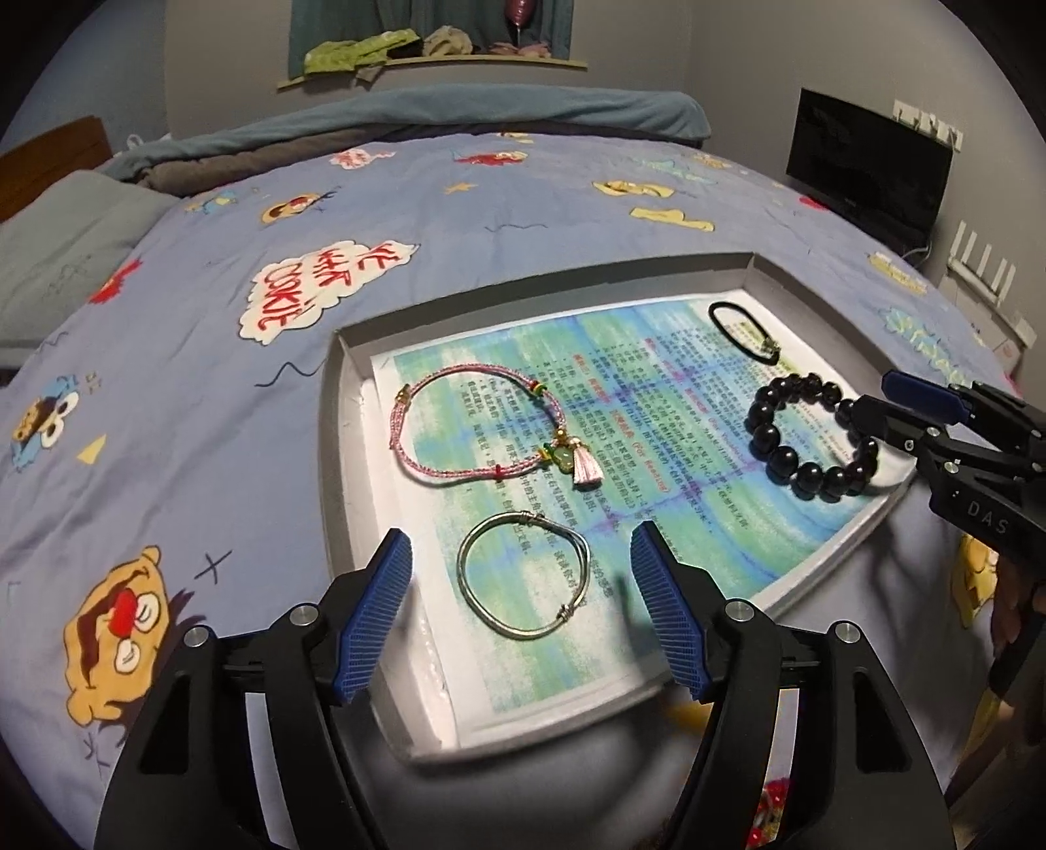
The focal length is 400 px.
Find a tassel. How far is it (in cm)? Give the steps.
Location: (586, 467)
Edge pixels: (586, 447), (588, 487)
Span in the image = √((588 − 586)² + (487 − 447)²) = 40 px
Real span ≈ 1.7 cm
Depth = focal length × real span ÷ span in the image = 400 × 1.7 ÷ 40 = 17.0 cm
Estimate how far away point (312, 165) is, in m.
0.618
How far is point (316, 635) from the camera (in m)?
0.068
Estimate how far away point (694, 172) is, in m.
0.616
